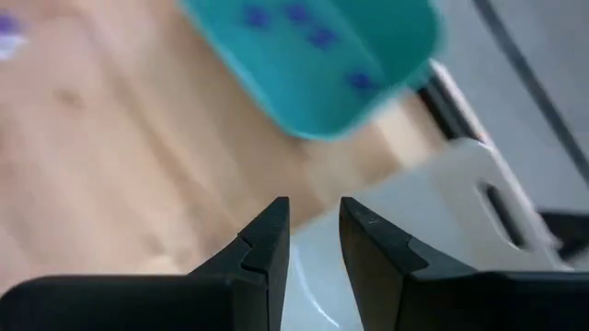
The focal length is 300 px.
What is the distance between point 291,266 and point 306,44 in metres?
0.202

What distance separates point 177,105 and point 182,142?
33mm

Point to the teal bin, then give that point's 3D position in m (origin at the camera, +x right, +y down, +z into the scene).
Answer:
[304,28], at (0.012, -0.127, 0.282)

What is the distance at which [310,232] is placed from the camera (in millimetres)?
261

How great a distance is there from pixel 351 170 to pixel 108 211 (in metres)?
0.211

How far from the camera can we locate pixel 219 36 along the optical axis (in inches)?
10.65

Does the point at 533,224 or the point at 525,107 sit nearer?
the point at 533,224

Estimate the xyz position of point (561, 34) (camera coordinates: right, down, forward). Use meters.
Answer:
(1.244, -0.592, 1.360)

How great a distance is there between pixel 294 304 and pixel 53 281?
24.3 cm

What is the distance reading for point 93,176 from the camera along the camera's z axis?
0.245 metres

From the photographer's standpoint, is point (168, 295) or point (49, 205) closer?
point (168, 295)

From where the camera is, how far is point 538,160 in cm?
127.1

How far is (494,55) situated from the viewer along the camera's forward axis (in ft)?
4.266

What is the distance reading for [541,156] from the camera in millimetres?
1275

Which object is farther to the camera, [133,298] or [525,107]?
[525,107]

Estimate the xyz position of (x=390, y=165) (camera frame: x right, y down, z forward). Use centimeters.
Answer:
(9.4, 0.2, 28.2)

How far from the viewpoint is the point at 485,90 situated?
4.172ft

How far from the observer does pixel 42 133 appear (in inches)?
9.59
